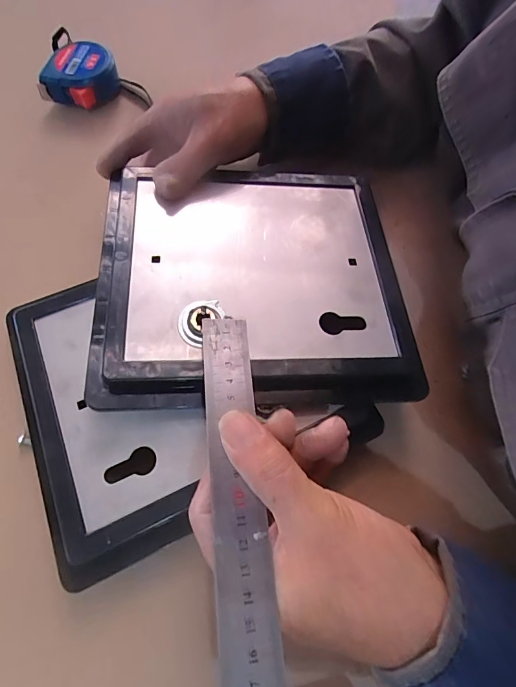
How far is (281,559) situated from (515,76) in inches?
11.84

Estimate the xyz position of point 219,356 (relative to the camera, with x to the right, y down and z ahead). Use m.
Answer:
(-0.024, 0.005, 0.234)

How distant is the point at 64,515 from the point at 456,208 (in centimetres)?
35.0

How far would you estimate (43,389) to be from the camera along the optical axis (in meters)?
0.26

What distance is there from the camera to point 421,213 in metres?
0.36

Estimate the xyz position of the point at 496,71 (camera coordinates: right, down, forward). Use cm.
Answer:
(14.7, -17.0, 23.4)

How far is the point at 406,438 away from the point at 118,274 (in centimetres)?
23.5

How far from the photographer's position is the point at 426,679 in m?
0.18

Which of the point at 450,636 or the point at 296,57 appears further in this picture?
the point at 296,57

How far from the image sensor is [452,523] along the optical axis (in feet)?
0.95

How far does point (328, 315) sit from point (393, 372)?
0.05 metres

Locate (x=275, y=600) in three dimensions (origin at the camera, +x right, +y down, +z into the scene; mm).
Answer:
(6, 113, 193)

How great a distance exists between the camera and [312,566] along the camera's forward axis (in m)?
0.19

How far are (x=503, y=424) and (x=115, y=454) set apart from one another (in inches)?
8.75

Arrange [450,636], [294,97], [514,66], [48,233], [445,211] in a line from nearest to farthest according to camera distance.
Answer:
[450,636]
[514,66]
[294,97]
[445,211]
[48,233]

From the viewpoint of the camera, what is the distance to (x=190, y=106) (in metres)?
0.26

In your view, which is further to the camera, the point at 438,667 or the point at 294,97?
the point at 294,97

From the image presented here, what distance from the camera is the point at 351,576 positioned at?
184 millimetres

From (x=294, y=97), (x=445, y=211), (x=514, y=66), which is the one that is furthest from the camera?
(x=445, y=211)

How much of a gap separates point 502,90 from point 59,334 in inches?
13.09

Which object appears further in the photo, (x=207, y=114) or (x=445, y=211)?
(x=445, y=211)

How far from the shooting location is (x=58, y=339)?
0.890 feet

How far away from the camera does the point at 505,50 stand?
8.91 inches
